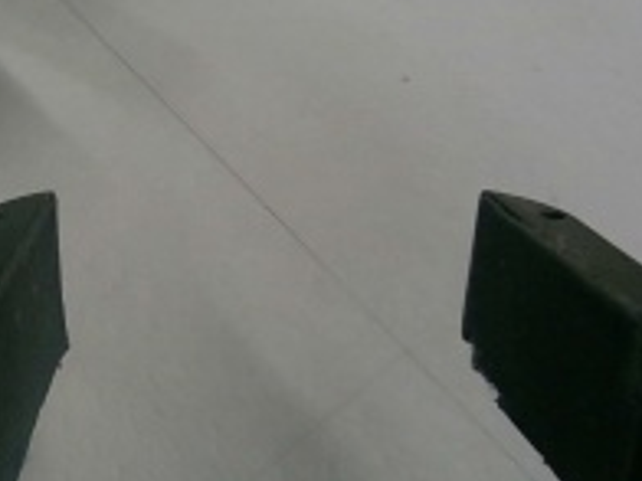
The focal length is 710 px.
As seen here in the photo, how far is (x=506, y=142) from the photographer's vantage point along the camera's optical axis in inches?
8.03

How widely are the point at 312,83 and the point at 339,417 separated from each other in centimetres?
9.6

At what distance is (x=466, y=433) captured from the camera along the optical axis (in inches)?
6.33

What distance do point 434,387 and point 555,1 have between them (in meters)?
0.14

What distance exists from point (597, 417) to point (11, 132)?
159mm

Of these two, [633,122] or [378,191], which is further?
[633,122]

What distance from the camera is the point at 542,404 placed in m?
0.09

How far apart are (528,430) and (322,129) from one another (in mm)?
121

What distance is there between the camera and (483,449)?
0.16 metres

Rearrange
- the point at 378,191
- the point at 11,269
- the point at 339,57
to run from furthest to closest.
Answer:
the point at 339,57 > the point at 378,191 > the point at 11,269

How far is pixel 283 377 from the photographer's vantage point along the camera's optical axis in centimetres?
16.1

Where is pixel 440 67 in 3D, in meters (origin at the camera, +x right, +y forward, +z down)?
(0.034, 0.215, -0.051)

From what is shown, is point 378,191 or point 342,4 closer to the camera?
point 378,191

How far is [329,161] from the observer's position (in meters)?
0.19

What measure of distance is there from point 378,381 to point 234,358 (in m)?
0.03

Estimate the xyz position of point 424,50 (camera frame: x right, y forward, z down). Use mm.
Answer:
(30, 218, -57)

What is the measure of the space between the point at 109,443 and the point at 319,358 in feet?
0.16

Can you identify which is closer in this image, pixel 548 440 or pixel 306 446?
pixel 548 440

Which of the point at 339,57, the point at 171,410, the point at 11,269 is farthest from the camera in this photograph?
the point at 339,57

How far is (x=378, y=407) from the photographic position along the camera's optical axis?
16.1cm

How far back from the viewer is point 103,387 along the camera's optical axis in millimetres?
153

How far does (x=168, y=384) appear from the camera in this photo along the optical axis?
155 millimetres

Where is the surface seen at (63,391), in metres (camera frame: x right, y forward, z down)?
(-0.056, 0.151, 0.033)
